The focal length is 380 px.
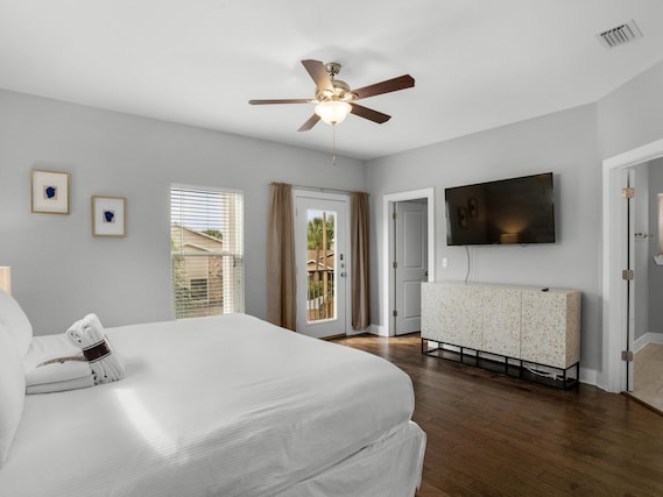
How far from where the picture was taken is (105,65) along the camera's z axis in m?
2.85

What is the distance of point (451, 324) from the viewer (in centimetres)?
447

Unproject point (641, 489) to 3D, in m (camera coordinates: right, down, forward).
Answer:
(1.68, 1.31, 2.10)

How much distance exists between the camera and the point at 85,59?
2758 millimetres

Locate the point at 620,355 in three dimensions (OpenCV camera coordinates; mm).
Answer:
(2625, 975, 3506)

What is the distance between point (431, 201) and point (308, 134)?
1.87 meters

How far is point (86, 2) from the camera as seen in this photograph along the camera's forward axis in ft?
7.01

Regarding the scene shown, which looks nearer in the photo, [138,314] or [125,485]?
[125,485]

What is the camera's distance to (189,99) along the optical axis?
350 cm

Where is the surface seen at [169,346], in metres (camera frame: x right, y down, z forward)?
(-0.99, 0.59, 2.29)

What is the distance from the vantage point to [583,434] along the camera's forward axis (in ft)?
8.85

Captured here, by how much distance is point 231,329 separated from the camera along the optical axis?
107 inches

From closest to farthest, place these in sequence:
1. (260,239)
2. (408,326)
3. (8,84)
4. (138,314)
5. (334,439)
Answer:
(334,439) < (8,84) < (138,314) < (260,239) < (408,326)

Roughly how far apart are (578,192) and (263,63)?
324 centimetres

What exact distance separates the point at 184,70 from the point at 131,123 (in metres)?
1.30

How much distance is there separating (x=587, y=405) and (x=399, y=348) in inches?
87.7

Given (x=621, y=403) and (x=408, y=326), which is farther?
(x=408, y=326)

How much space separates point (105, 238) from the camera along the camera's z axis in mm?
3709

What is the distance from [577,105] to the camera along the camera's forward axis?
3783 millimetres

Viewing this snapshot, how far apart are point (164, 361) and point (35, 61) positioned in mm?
2500

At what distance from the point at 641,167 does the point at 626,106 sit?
205cm

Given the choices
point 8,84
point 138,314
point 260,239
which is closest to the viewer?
point 8,84
